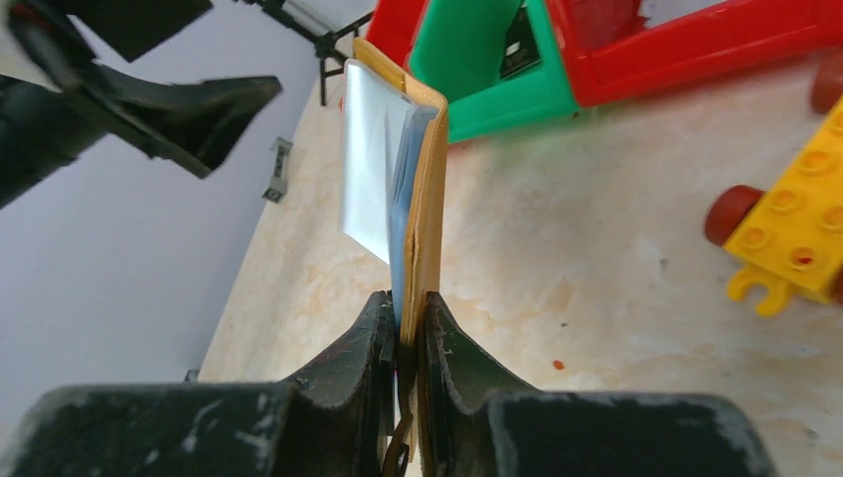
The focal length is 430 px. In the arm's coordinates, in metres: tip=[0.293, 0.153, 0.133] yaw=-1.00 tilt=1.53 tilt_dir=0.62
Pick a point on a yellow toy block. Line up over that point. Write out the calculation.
Yellow toy block: pixel (785, 238)
Where the gripper would land: (592, 378)
Gap right in the picture ≈ 0.098 m
Gap up in the picture ≈ 0.016 m
Picture right, in the arm's axes = (cos(yaw), sin(yaw)) = (cos(-1.00), sin(-1.00)) = (0.540, -0.841)
Picture up, in the arm's axes = (-sin(yaw), cos(yaw)) = (0.841, 0.540)
Move = gap right × picture right + gap up × picture up = 0.098 × (0.540, -0.841) + 0.016 × (0.841, 0.540) = (0.066, -0.074) m
New position = tip + move = (0.293, 0.153) + (0.066, -0.074) = (0.359, 0.079) m
Length of the move = √(0.066² + (-0.074)²) = 0.099 m
Lined up to begin with (within 0.02 m)? 0.099 ≥ 0.02, so no
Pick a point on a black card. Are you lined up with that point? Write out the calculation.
Black card: pixel (522, 57)
Where the gripper would land: (592, 378)
Gap right in the picture ≈ 0.017 m (measured in the arm's xy plane; from this camera angle, the point appears left of the landing spot)
Gap up in the picture ≈ 0.246 m
Picture right, in the arm's axes = (cos(yaw), sin(yaw)) = (cos(-1.00), sin(-1.00)) = (0.540, -0.841)
Picture up, in the arm's axes = (-sin(yaw), cos(yaw)) = (0.841, 0.540)
Move = gap right × picture right + gap up × picture up = 0.017 × (0.540, -0.841) + 0.246 × (0.841, 0.540) = (0.216, 0.119) m
New position = tip + move = (0.293, 0.153) + (0.216, 0.119) = (0.509, 0.272) m
Length of the move = √(0.216² + 0.119²) = 0.247 m
Lined up (within 0.02 m)? 0.247 ≥ 0.02, so no
